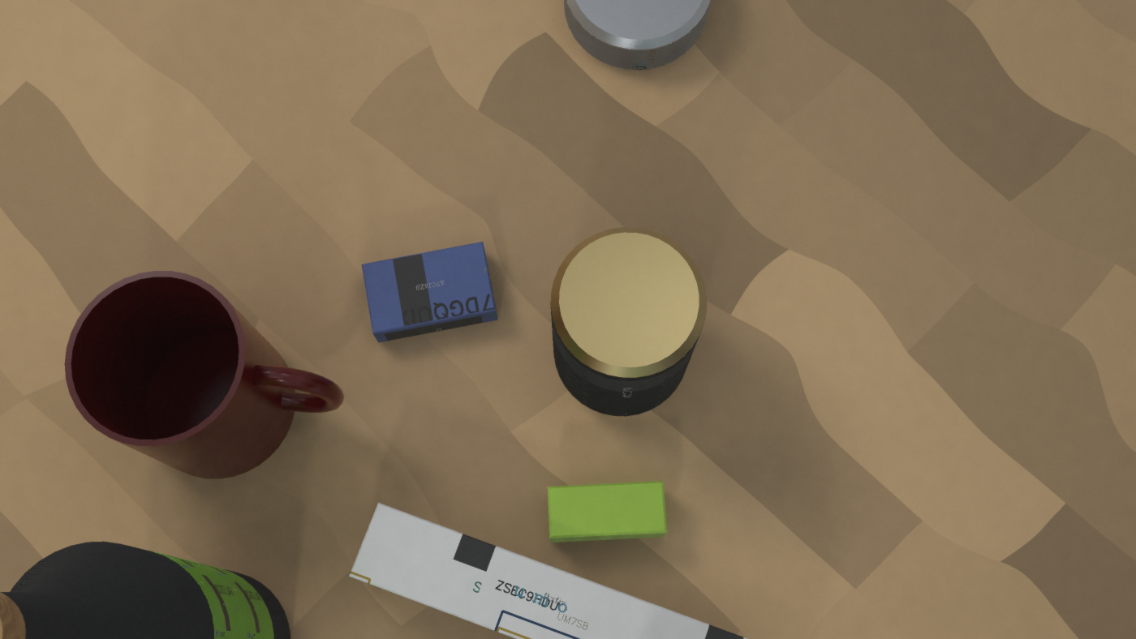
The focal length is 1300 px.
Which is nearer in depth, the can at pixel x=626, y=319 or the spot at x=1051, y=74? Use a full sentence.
In the depth comparison of the can at pixel x=626, y=319 and the spot at x=1051, y=74, the closer one is the can at pixel x=626, y=319.
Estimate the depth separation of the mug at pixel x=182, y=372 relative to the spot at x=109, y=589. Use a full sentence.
In this image, the mug at pixel x=182, y=372 is behind the spot at x=109, y=589 by roughly 23.8 cm.
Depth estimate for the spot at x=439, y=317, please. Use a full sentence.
The depth of the spot at x=439, y=317 is 70.1 cm.
